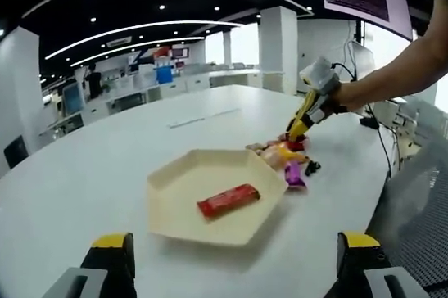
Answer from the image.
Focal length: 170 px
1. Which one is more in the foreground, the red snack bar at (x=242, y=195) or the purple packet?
red snack bar
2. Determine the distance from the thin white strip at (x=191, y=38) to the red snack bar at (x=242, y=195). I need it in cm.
754.1
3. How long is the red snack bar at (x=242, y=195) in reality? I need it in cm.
8.6
